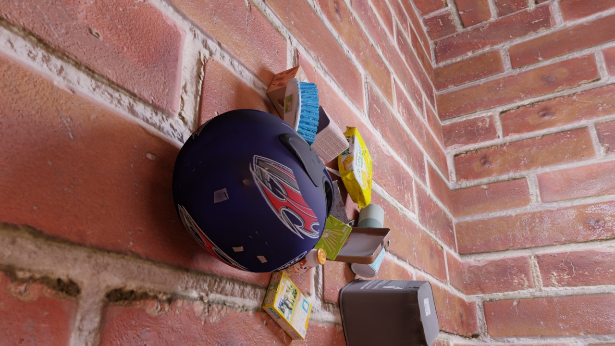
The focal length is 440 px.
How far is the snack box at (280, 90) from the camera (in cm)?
112.9
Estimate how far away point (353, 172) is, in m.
1.37
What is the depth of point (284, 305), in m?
0.94
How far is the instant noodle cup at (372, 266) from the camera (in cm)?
133.9
